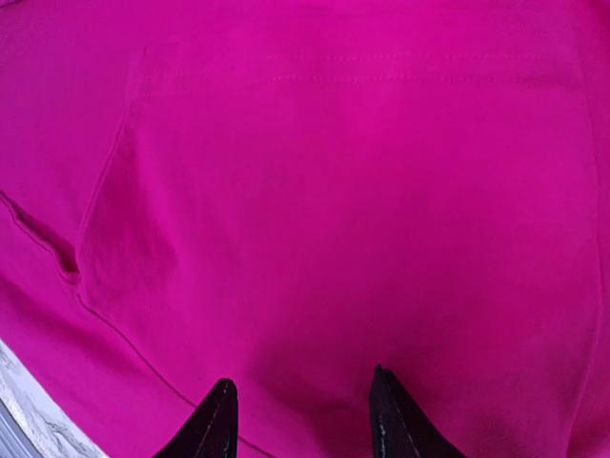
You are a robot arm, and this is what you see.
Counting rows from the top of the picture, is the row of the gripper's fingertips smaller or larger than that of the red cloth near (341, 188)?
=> larger
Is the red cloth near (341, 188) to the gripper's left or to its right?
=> right
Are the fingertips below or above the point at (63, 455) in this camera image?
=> above
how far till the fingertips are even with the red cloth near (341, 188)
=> 3 centimetres
